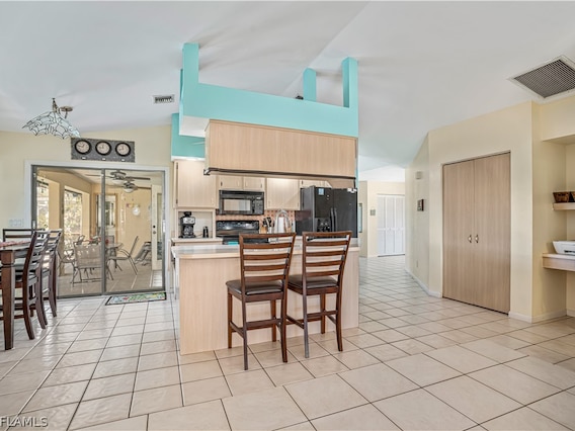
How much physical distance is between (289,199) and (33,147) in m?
3.96

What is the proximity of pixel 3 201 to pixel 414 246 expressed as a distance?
7.02 m

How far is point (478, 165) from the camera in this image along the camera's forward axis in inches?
175

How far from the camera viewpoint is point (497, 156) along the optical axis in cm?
419

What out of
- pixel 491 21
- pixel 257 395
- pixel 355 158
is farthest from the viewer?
pixel 355 158

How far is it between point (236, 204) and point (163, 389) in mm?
3680

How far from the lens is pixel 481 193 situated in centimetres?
441

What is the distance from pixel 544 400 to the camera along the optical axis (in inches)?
83.5

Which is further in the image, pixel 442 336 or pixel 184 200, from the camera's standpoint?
pixel 184 200

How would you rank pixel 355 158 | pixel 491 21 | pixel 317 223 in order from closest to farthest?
1. pixel 491 21
2. pixel 355 158
3. pixel 317 223

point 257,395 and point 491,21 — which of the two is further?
point 491,21

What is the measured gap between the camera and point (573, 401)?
2.10m

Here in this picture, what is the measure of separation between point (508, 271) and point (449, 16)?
3.07 metres

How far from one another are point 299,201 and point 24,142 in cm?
426

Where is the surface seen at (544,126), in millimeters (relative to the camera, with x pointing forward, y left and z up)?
(3801, -3054, 1054)

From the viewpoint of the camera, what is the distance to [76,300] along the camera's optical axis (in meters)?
5.00

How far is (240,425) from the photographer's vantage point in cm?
192

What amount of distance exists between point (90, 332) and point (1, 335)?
0.81 m

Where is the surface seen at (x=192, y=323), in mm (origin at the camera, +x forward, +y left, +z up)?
(3005, 850, -973)

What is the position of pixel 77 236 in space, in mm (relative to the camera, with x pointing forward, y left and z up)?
(5429, 3372, -334)

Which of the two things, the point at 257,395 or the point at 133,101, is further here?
the point at 133,101

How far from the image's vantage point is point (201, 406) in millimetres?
2118

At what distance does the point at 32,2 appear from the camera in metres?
2.12
